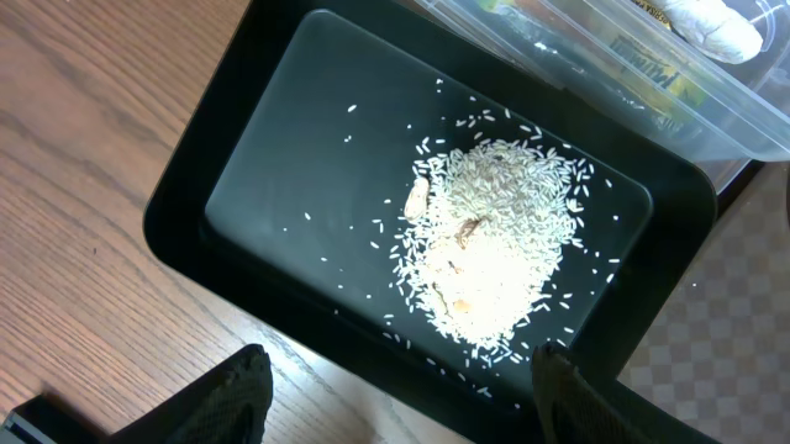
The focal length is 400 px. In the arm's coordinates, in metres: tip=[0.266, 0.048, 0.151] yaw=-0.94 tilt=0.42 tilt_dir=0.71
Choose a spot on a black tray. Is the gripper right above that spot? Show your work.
Black tray: at (273, 123)
Going straight down, the gripper lands at: (405, 266)
Offset right in the picture ≈ -0.084 m
Offset up in the picture ≈ 0.090 m
Picture right, in the arm's axes = (cos(yaw), sin(yaw)) = (cos(-0.94), sin(-0.94)) = (0.590, -0.808)
Picture up, in the arm's axes = (-sin(yaw), cos(yaw)) = (0.808, 0.590)
Move = offset right · picture right + offset up · picture up = -0.084 · (0.590, -0.808) + 0.090 · (0.808, 0.590) = (0.023, 0.121) m
New position = tip + move = (0.266, 0.048) + (0.023, 0.121) = (0.289, 0.169) m
Length of the move = √(0.023² + 0.121²) = 0.123 m
Lined up (within 0.02 m)? 0.123 ≥ 0.02, so no
